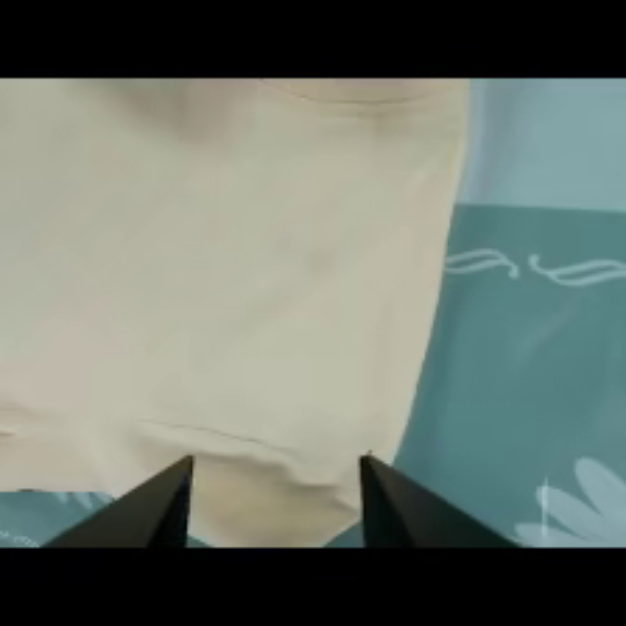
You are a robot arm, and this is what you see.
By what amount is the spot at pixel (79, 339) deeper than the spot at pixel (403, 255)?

~10 cm

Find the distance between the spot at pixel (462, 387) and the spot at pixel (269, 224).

~10 cm

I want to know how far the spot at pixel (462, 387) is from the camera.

~25 cm

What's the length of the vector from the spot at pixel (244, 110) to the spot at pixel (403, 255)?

~8 cm

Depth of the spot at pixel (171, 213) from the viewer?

~26 cm

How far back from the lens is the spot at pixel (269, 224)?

~25 cm

